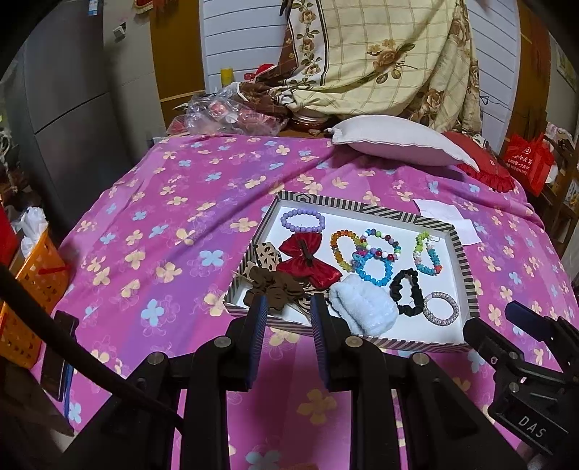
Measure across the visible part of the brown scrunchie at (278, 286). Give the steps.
True span ~ 5.6 cm
Edges: (253, 286), (303, 295)
Apparent span = sqrt((303 - 253)**2 + (295 - 286)**2) = 51 px
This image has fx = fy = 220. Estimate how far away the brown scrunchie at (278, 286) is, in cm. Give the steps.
Distance = focal length * true span / apparent span = 220 * 5.6 / 51 = 24.2 cm
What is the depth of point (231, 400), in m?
0.192
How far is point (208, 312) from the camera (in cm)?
26.6
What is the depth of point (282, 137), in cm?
66.0
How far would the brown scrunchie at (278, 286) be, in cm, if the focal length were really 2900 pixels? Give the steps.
Distance = focal length * true span / apparent span = 2900 * 5.6 / 51 = 318.4 cm
